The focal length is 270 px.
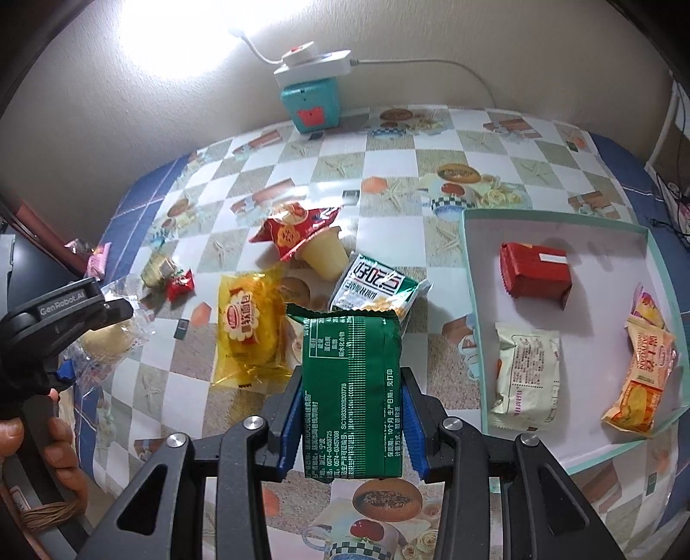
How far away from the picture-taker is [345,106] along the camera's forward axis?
377mm

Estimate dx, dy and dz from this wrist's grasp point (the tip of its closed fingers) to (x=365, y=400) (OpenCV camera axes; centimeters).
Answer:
(0.5, -0.1, -3.6)

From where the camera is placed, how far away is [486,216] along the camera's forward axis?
214mm

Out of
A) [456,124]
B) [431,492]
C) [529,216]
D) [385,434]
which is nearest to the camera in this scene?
[385,434]

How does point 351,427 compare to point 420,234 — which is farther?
point 420,234

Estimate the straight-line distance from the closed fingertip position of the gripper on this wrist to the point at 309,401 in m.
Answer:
0.039

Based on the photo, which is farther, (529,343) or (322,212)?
(322,212)

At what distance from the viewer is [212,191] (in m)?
0.353

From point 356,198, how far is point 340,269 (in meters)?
0.104

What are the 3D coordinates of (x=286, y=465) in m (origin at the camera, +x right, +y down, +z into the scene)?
(-0.019, 0.047, 0.066)

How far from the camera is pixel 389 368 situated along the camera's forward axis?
0.321ft

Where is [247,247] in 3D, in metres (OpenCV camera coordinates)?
(-0.118, -0.064, 0.284)

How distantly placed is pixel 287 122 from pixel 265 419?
0.501 meters

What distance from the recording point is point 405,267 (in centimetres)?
23.5

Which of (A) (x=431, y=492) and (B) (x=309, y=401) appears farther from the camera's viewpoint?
(A) (x=431, y=492)

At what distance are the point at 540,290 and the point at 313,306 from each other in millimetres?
201

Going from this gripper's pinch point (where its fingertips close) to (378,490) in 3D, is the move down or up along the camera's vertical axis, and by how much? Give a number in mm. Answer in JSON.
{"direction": "down", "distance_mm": 106}

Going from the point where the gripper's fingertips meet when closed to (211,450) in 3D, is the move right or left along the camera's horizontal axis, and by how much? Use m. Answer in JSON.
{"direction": "left", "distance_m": 0.044}

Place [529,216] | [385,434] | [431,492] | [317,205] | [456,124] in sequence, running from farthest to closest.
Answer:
1. [456,124]
2. [317,205]
3. [529,216]
4. [431,492]
5. [385,434]

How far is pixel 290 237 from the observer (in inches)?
8.64

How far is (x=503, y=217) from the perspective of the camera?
212mm

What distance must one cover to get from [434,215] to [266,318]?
190 mm

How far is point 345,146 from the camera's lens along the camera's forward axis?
0.330m

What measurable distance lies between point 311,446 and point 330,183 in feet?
0.954

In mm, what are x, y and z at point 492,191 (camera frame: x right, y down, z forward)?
(163, -127, 251)

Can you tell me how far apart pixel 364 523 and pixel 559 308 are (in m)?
0.247

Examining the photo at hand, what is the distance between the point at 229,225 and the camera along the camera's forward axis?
1.009 ft
